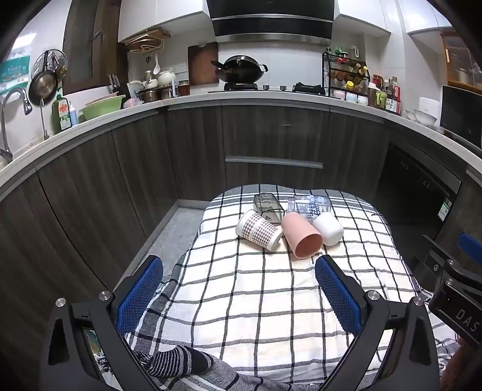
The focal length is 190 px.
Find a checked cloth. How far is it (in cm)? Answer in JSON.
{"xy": [270, 300], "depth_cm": 31.2}
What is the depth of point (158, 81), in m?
1.23
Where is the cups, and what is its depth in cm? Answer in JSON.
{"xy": [301, 235], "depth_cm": 37.2}
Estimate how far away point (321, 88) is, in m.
0.92
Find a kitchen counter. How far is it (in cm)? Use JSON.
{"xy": [192, 100], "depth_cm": 90.7}
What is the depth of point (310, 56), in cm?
103.7
